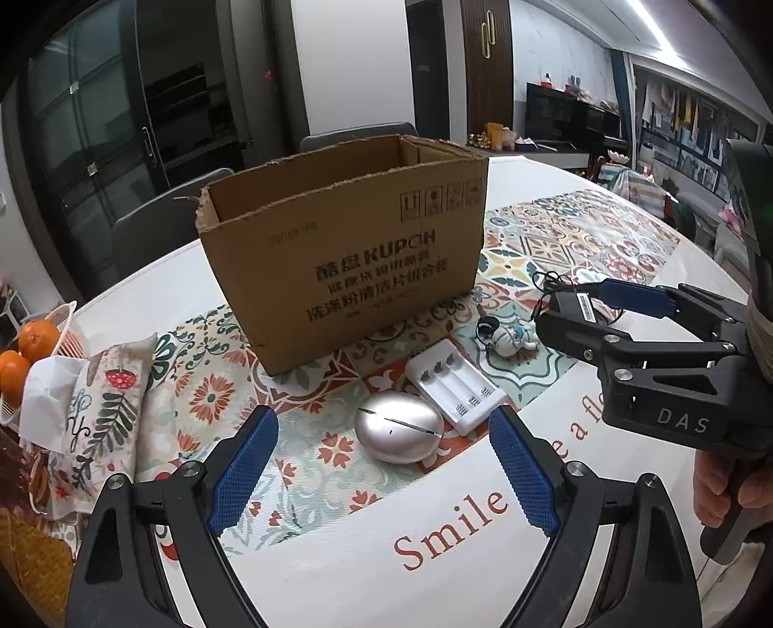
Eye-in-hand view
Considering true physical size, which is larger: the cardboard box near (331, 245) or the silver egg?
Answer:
cardboard box
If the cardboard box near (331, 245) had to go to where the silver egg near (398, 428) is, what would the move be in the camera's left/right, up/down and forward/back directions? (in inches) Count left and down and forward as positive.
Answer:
-1.8, 4.7, -0.4
